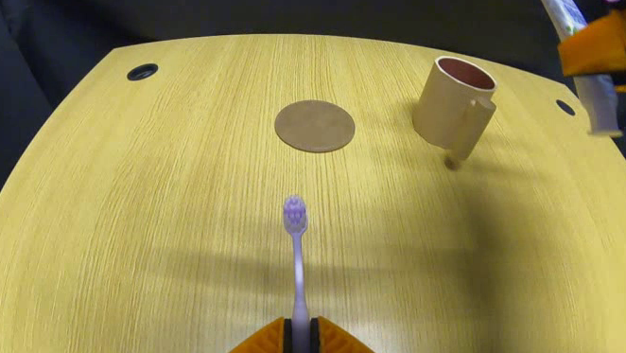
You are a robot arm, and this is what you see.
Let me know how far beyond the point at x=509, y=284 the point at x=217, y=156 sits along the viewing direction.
2.8 in
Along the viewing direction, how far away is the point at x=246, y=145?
11.6 in
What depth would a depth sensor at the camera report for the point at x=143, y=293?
7.1 in
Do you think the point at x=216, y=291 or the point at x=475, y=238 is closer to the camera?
the point at x=216, y=291
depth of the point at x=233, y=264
8.1 in
